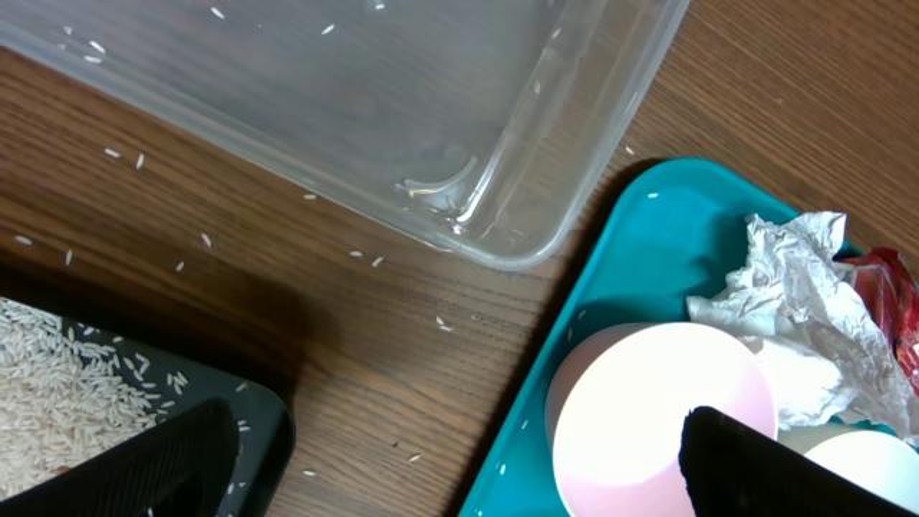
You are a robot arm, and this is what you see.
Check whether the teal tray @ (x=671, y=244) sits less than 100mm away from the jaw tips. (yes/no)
no
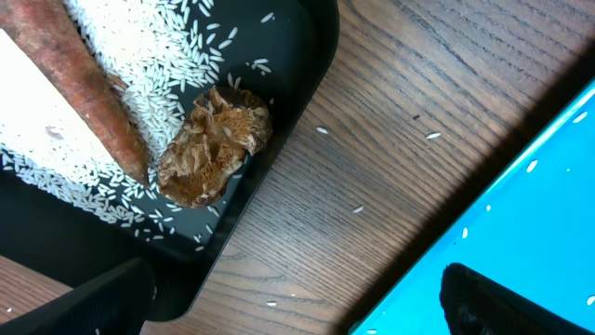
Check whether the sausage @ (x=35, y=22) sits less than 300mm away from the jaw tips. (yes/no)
yes
